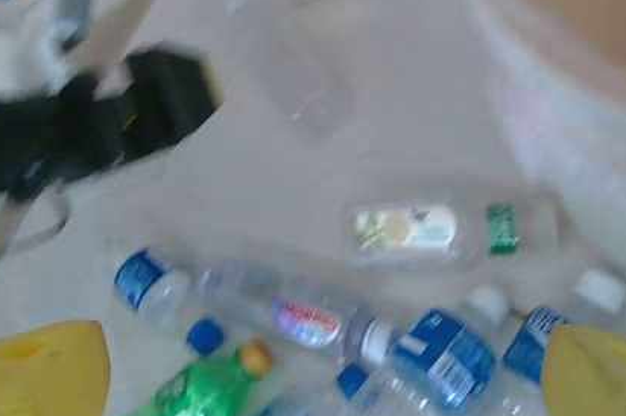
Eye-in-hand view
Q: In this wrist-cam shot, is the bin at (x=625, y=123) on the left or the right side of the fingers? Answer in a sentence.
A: The lateral correction needed for the bin at (x=625, y=123) is to the right.
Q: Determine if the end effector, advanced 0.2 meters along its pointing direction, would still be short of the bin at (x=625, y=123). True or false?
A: false
